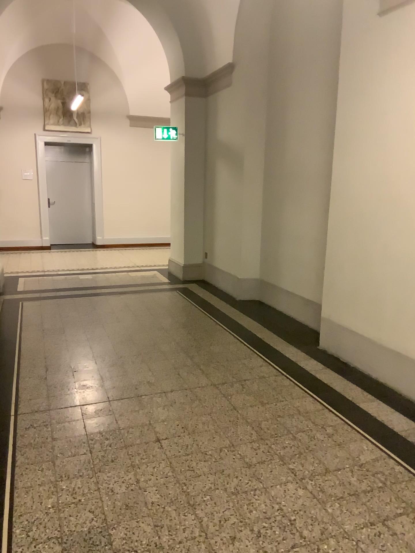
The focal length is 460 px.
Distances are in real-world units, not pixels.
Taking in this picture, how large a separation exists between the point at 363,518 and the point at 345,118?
3.03 metres

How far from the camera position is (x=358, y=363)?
386cm

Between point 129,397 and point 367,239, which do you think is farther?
point 367,239

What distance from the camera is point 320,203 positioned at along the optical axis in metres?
4.81

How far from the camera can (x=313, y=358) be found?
409cm

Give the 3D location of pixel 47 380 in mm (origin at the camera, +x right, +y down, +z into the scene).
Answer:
(-1225, 846, 3531)

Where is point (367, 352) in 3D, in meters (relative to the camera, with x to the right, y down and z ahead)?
(1.31, 0.67, 3.74)

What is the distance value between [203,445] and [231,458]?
21 cm

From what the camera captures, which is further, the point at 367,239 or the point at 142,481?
the point at 367,239

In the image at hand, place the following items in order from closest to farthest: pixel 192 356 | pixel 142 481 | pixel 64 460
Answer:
pixel 142 481 → pixel 64 460 → pixel 192 356

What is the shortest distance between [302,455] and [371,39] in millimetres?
3070

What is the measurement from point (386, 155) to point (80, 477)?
9.79ft

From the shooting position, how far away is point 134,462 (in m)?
2.55

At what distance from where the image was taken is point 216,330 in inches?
191

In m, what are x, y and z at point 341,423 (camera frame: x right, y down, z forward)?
(0.88, 1.00, 3.00)

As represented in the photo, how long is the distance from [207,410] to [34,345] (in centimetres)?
195

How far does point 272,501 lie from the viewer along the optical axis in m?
2.26

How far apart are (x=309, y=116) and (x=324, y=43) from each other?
2.26 ft

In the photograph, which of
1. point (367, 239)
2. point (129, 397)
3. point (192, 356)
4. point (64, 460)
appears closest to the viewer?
point (64, 460)

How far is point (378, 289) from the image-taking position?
3.62 meters

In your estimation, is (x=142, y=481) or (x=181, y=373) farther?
(x=181, y=373)

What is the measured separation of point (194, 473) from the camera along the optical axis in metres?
2.46

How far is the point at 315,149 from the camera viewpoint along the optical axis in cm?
472
